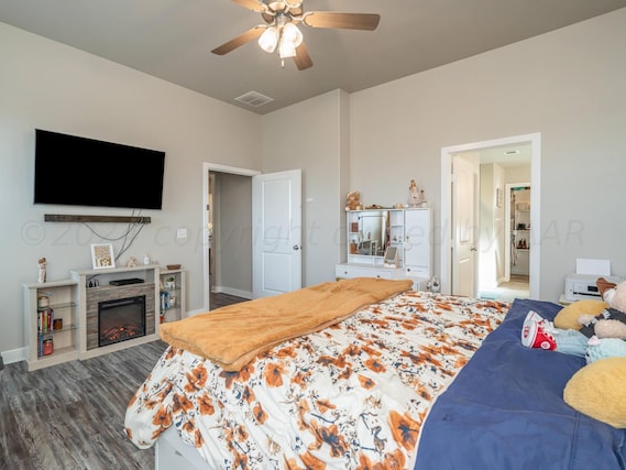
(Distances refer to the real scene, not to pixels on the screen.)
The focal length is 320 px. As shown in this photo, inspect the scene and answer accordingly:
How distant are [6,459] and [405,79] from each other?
475 cm

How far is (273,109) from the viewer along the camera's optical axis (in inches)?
192

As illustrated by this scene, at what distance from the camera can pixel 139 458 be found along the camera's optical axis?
5.63 ft

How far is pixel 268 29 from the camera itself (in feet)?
7.24

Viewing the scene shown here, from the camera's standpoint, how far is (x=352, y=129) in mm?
4413

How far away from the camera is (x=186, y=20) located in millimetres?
2760

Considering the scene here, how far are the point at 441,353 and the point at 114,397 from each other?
7.63ft

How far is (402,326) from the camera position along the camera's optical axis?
66.1 inches

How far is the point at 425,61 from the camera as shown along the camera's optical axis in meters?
3.56

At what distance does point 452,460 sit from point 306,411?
0.45 meters

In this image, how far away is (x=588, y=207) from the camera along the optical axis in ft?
9.70

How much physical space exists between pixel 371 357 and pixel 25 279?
10.9 feet

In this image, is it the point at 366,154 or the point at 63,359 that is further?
the point at 366,154

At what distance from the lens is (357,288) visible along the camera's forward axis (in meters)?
2.38

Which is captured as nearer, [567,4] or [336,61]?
[567,4]

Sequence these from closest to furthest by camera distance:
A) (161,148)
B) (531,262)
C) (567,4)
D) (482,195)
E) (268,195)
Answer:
(567,4)
(531,262)
(161,148)
(268,195)
(482,195)

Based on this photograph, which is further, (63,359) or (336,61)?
(336,61)

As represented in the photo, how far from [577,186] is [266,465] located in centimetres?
342

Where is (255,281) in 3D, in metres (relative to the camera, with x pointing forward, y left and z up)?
(4.99, 0.91, -0.72)

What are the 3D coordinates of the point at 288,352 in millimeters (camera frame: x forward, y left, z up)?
(1310, 101, -483)

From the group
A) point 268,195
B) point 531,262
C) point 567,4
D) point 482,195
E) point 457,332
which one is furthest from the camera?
point 482,195

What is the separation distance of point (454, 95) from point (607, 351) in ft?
10.7

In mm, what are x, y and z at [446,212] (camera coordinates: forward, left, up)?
(3680, -1502, 250)
